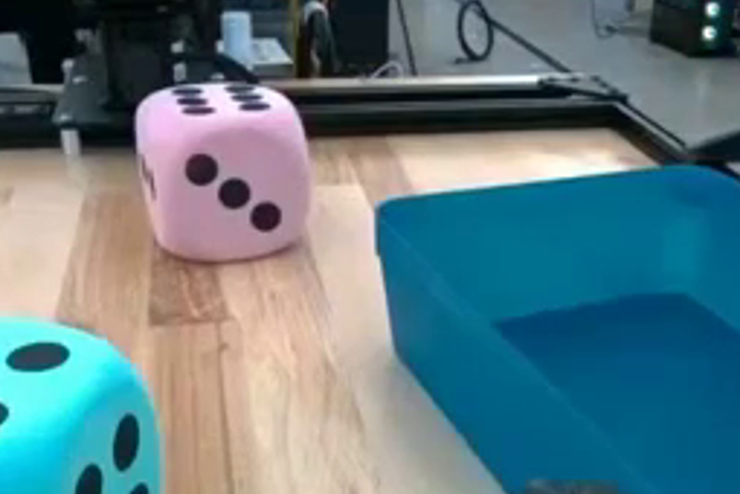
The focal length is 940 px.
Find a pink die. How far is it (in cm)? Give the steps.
Pixel: (224, 161)
Endpoints: (143, 179), (308, 164)
Size in pixels = √((308 - 143)² + (179 - 164)²) = 166 px
Physical size ≈ 8.6 cm
Distance from the camera = focal length × physical size / size in pixels = 940 × 8.6 / 166 = 48.7 cm
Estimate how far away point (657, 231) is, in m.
0.49
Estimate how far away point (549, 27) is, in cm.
511.7
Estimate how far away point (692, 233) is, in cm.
49.4
